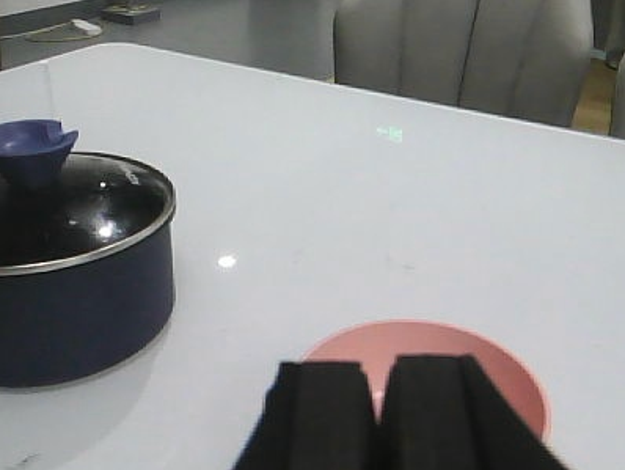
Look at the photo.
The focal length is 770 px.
From the camera, how far is the surface at 440,157?
About 829 mm
Given 70 mm, is the surface at 383,455 nearer the camera than that?
No
Let me know the depth of the surface at 321,329.
About 548 mm
Please give distance of the surface at 442,99 from the surface at 321,329.
About 1006 mm
Could you check if the surface at 377,176 is closer to the camera than 1400 mm?
Yes
